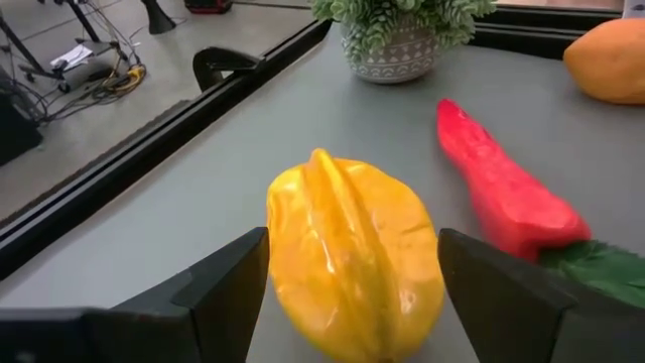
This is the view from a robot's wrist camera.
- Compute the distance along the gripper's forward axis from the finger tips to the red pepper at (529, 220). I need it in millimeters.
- Approx. 31 millimeters.
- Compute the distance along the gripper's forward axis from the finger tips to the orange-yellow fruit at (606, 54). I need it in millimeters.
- Approx. 138 millimeters.
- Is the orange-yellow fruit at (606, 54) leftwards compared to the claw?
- nope
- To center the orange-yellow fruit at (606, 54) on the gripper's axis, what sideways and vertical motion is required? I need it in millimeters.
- You'd move 177 millimeters to the right and 63 millimeters up.
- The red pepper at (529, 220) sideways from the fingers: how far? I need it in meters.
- Something like 0.078 meters to the right.
